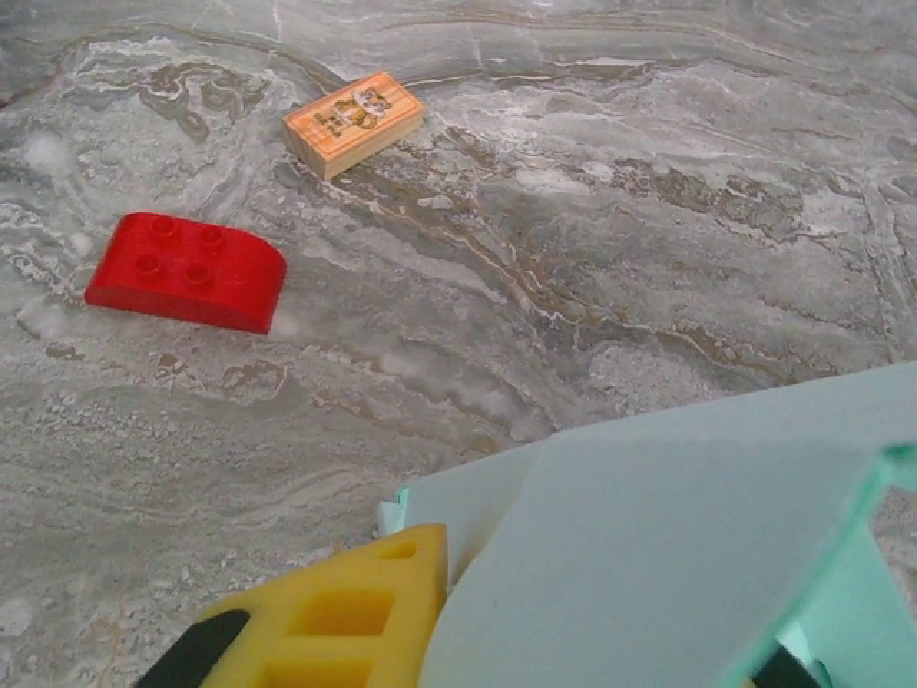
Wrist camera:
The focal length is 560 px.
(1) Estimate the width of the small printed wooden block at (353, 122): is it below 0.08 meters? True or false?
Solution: true
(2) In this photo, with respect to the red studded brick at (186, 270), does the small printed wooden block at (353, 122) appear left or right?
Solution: right
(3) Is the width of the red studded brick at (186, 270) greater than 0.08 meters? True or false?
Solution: false
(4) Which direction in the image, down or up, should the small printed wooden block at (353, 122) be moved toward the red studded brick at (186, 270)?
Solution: down
